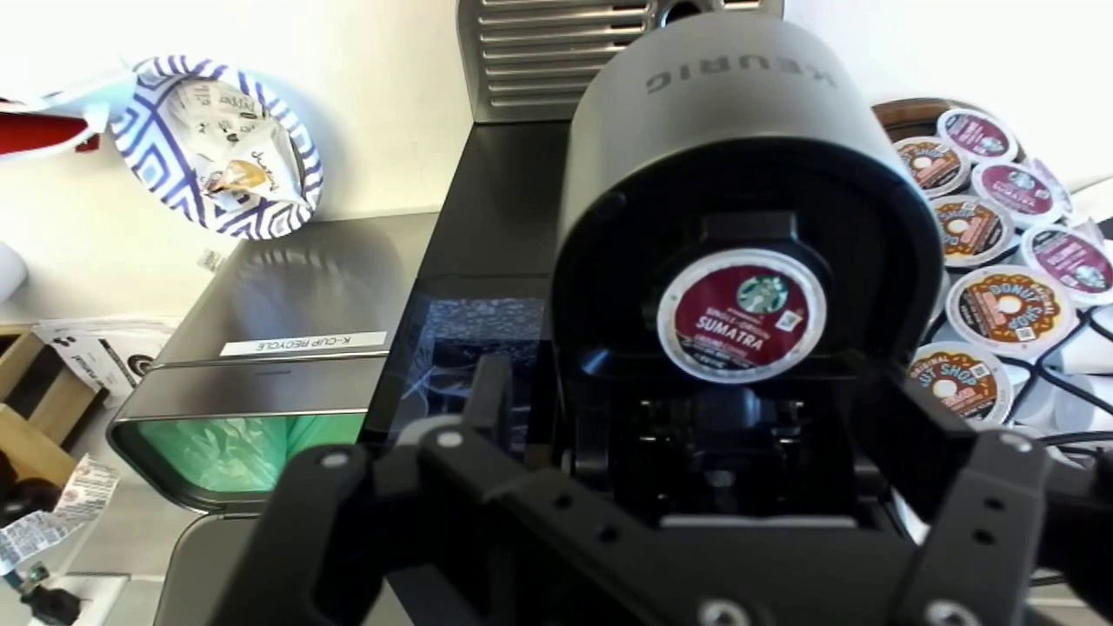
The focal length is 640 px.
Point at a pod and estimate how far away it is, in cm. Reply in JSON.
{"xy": [743, 316], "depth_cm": 19.4}
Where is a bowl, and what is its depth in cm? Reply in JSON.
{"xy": [143, 148], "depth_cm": 48.5}
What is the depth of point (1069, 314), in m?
0.295
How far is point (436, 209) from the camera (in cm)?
54.0
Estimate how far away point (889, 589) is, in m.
0.083
